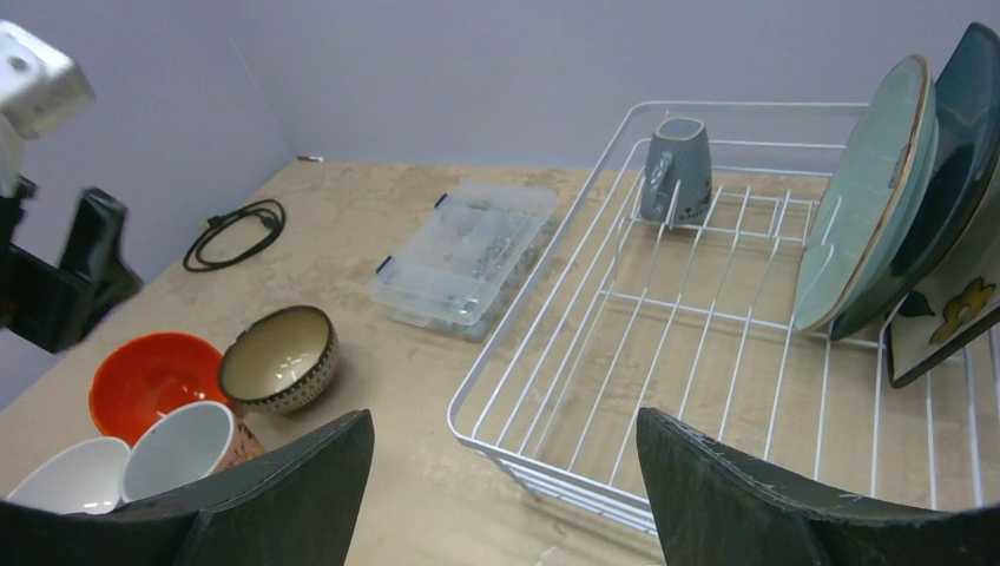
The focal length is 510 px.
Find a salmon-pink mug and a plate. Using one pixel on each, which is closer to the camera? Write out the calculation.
Salmon-pink mug: pixel (199, 441), depth: about 39.1 cm
Plate: pixel (866, 212), depth: about 35.5 cm
Comparison: 35.5 < 39.1
Closer to the camera: plate
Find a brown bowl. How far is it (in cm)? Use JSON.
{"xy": [280, 360], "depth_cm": 51.8}
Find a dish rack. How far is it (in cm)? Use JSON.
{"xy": [647, 318], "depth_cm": 47.4}
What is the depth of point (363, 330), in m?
0.56
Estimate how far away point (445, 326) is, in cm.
51.5
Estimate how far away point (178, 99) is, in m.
0.75
